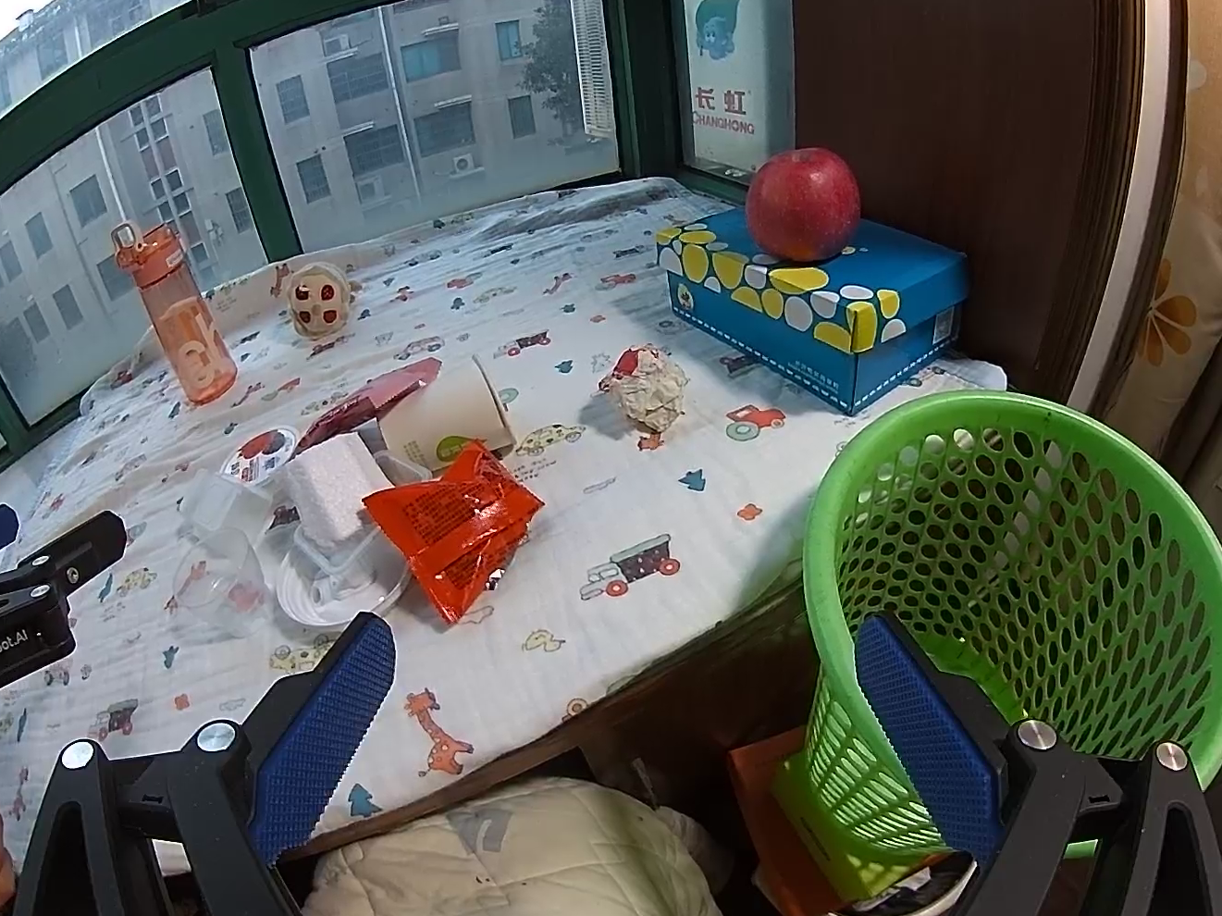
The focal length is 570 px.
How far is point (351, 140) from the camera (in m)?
0.682
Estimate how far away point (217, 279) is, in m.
0.690
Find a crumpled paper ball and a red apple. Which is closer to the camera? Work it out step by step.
Crumpled paper ball: at (649, 389), depth ≈ 38.3 cm
Red apple: at (804, 204), depth ≈ 34.7 cm
Comparison: 34.7 < 38.3
Closer to the camera: red apple
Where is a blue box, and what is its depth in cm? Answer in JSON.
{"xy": [807, 310], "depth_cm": 35.8}
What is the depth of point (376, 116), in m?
0.679
